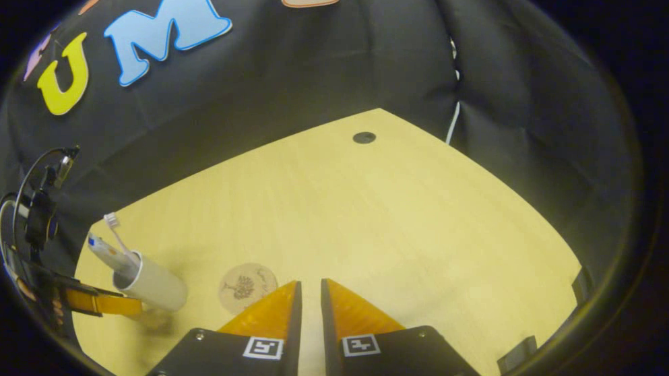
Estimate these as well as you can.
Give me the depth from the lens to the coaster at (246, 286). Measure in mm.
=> 250 millimeters.
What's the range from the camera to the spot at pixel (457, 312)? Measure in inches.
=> 7.1 inches.
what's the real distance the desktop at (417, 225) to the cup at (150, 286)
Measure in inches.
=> 14.9 inches.
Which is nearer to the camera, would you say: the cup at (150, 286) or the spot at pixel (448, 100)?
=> The cup at (150, 286).
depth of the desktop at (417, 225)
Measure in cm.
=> 29.0 centimeters.
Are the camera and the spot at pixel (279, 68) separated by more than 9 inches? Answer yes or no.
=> Yes.
